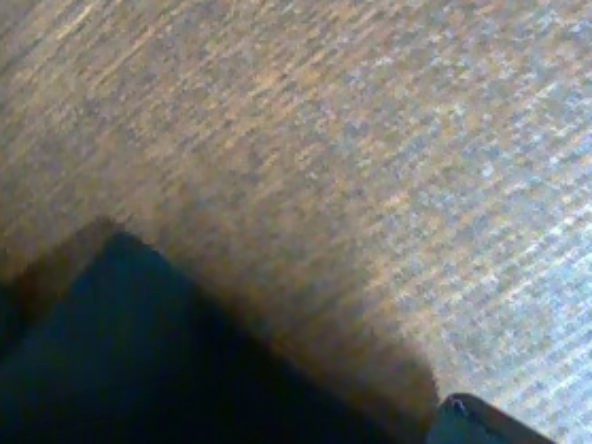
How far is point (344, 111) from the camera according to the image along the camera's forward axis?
4.24 inches

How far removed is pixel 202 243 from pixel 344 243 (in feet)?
0.072

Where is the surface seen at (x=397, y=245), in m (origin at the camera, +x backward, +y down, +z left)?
(-0.108, 0.003, -0.014)

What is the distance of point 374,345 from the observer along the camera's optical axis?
0.109 metres

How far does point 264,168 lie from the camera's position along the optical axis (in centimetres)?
10.9

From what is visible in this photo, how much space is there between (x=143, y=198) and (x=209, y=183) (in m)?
0.011

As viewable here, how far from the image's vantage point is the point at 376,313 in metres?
0.109

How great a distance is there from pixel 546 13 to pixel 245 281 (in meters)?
0.058

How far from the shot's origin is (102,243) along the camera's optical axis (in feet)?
0.364

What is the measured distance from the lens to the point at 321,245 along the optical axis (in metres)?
0.109

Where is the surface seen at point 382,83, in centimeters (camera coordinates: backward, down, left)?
(-10.7, -2.1, -1.3)

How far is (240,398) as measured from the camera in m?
0.107

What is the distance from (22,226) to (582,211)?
8.6 cm

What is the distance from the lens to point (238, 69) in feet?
0.356
